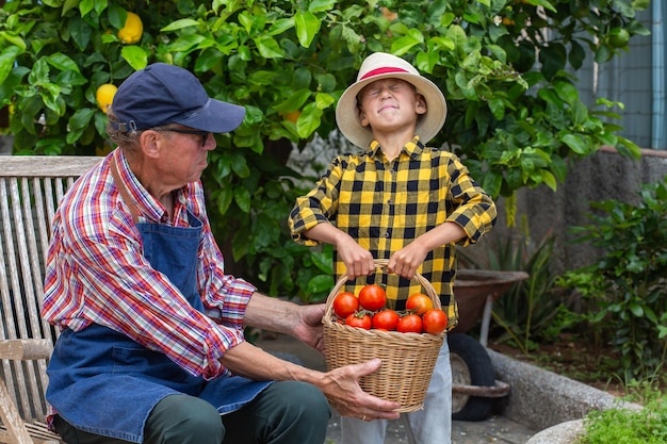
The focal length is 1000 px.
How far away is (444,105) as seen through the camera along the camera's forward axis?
10.4 feet

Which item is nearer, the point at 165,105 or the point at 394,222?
the point at 165,105

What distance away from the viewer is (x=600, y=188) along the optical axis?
5234 millimetres

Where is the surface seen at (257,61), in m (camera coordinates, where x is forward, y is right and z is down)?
(3.59, -0.27, -0.58)

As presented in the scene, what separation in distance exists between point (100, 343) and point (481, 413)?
2328 mm

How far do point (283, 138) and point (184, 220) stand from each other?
5.38 ft

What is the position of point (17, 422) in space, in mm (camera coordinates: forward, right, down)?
(2459, -777, 493)

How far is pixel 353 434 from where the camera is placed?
10.2ft

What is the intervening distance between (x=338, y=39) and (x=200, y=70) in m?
0.50

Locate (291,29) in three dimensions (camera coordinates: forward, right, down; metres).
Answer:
(3.68, -0.15, -0.71)

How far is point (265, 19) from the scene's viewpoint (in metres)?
3.39

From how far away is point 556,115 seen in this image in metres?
3.84

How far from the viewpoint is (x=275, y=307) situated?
291 cm

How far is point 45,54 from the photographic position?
3.83m

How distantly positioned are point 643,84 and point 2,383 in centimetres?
388

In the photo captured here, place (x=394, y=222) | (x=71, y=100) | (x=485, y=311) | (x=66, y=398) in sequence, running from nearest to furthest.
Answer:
(x=66, y=398) → (x=394, y=222) → (x=71, y=100) → (x=485, y=311)

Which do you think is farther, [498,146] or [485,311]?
[485,311]

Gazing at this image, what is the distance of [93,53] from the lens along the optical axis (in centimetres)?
377

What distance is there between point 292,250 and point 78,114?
0.96 m

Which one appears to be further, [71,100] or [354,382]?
[71,100]

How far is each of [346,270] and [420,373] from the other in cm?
37

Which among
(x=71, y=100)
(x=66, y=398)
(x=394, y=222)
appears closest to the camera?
(x=66, y=398)

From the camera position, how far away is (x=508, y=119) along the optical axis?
12.7 feet
